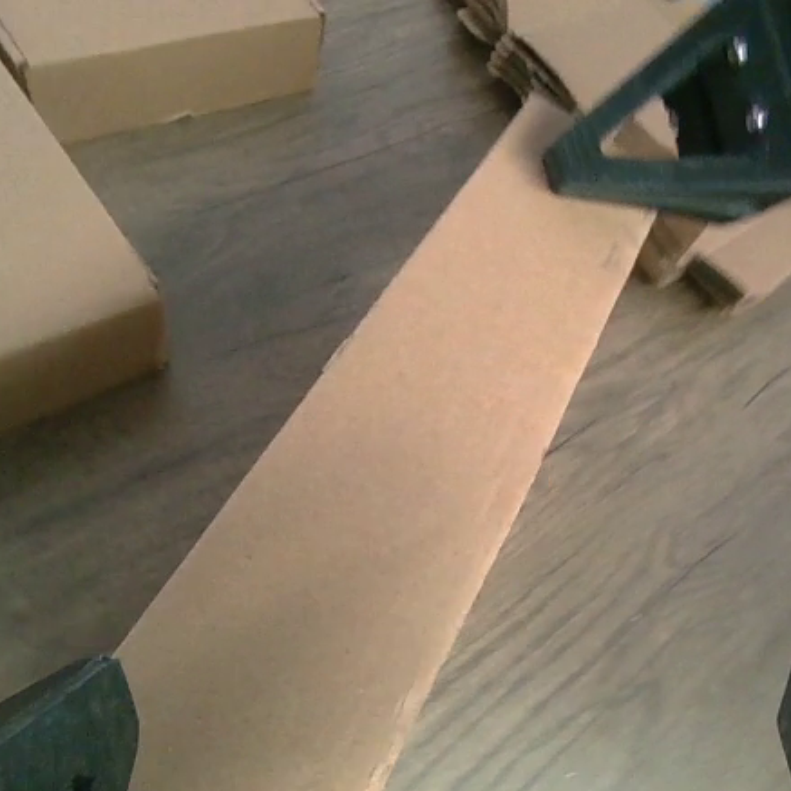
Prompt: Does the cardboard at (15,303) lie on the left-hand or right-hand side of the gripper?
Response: Left.

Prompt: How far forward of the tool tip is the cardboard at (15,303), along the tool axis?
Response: 21.2 centimeters.

